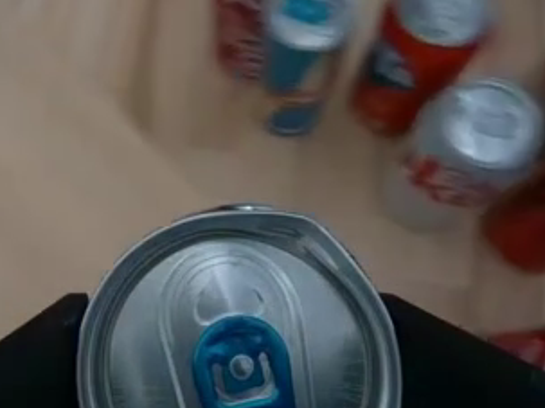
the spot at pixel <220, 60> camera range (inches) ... 18.4
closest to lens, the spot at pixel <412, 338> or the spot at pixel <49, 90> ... spot at pixel <412, 338>
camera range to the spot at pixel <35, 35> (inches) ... 12.5
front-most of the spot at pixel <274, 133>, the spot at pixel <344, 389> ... spot at pixel <344, 389>
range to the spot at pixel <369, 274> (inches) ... 17.3
